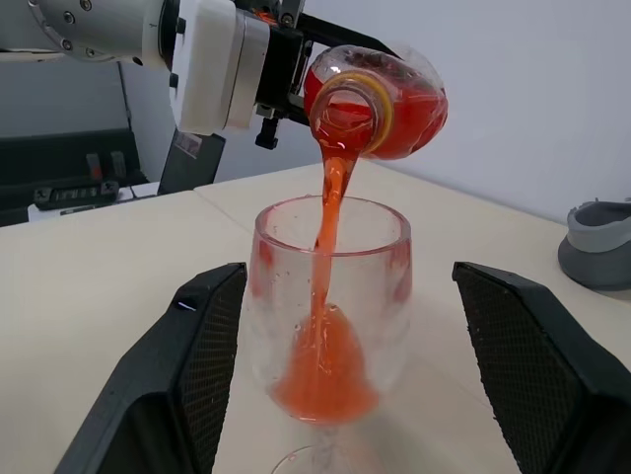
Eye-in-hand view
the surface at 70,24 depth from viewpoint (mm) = 192
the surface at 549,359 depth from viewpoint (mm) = 63
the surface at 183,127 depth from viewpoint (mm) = 163
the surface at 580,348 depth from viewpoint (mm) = 63
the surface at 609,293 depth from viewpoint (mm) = 417
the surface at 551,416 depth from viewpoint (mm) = 63
